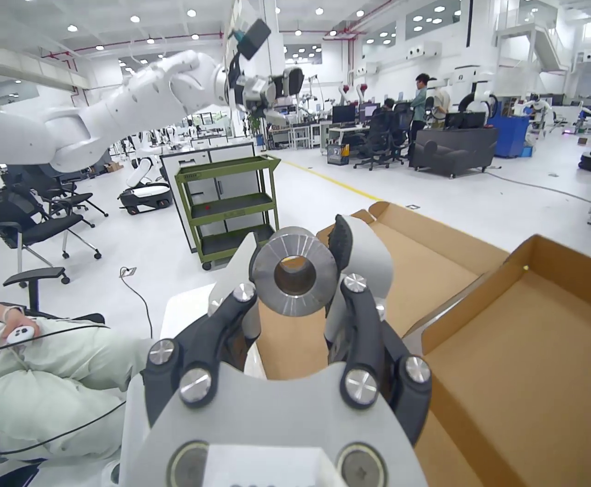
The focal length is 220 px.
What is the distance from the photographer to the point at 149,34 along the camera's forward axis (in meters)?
5.137

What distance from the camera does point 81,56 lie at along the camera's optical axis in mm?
5067

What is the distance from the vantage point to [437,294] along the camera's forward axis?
38.9 cm

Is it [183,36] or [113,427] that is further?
[183,36]

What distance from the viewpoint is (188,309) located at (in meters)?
0.580

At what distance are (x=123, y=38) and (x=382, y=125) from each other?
260.62 inches

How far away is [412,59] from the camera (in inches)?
195.32

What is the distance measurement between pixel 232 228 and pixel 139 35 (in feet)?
21.665

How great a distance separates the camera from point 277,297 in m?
0.106

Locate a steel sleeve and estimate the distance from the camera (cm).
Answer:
(318,272), 10.6 cm

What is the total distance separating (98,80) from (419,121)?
765.6 centimetres

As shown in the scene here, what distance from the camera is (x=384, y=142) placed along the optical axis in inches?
140.06

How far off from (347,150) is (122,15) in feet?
18.474

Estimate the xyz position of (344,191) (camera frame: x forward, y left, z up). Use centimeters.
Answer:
(291.4, -75.9, 57.3)

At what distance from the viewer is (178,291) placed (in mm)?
1565

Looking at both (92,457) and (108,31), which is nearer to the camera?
(92,457)

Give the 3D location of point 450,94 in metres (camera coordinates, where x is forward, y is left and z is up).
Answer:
(2.771, -2.207, 1.876)

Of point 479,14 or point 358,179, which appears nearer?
point 358,179
